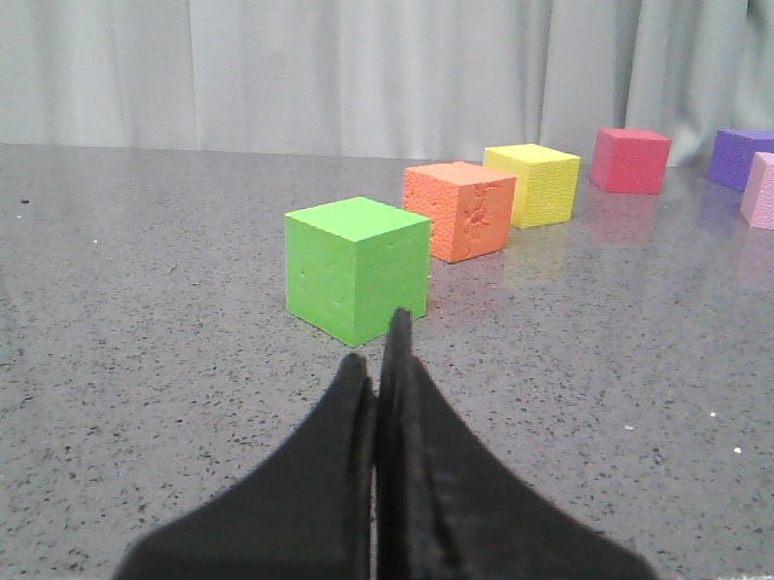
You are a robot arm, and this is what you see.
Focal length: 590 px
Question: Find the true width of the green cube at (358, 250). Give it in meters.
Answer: 0.08 meters

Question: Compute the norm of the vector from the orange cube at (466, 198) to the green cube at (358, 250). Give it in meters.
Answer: 0.15 meters

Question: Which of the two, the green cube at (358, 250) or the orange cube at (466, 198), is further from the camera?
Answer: the orange cube

